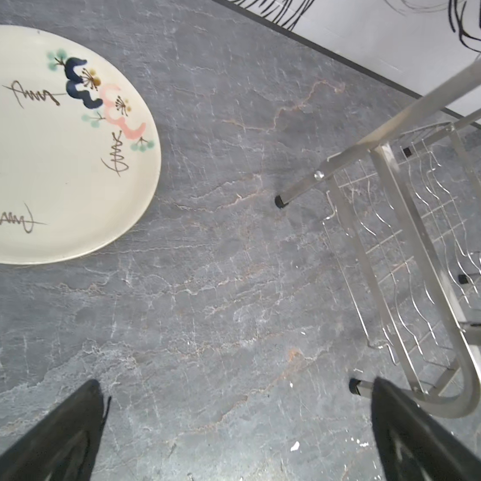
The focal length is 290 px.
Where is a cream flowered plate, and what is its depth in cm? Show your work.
Pixel: (12, 153)
Edge pixels: (10, 26), (10, 263)
Apparent size = 263 - 26 = 237 px
True size ~ 19.5 cm
Depth = focal length * true size / apparent size = 290 * 19.5 / 237 = 23.9 cm
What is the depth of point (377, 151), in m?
0.237
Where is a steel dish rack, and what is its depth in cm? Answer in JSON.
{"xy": [423, 196], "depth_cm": 51.2}
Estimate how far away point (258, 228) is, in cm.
34.0
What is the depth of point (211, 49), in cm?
37.4
